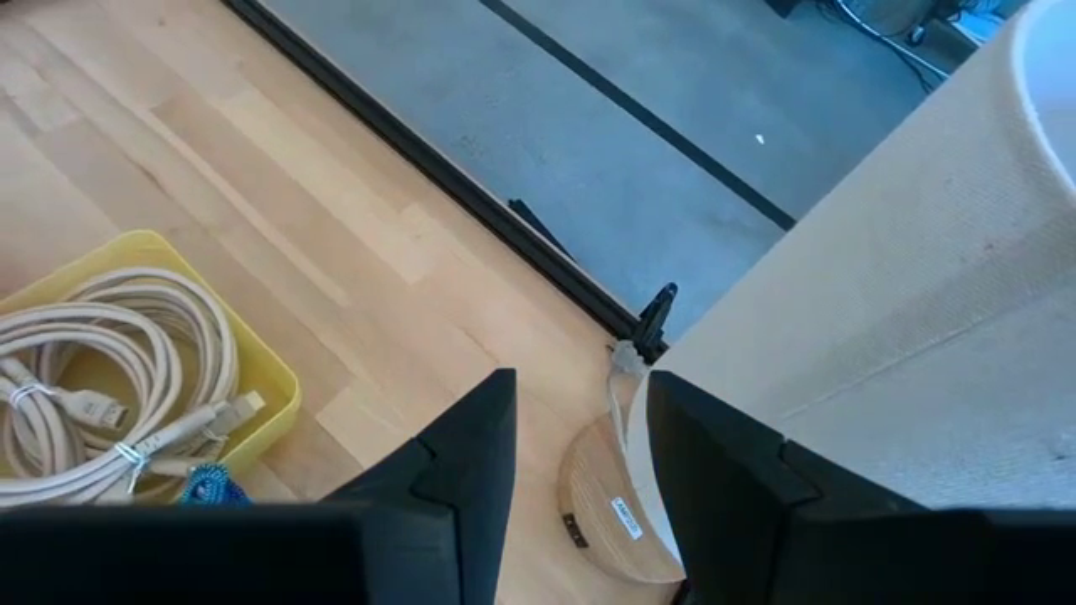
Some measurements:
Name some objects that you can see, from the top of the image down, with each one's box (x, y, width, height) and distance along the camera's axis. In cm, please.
- yellow plastic bin: [0, 230, 301, 242]; 41.6 cm
- coiled white cable: [0, 267, 259, 241]; 43.3 cm
- black clamp: [630, 282, 48, 83]; 50.8 cm
- coiled white cable: [607, 339, 40, 120]; 50.6 cm

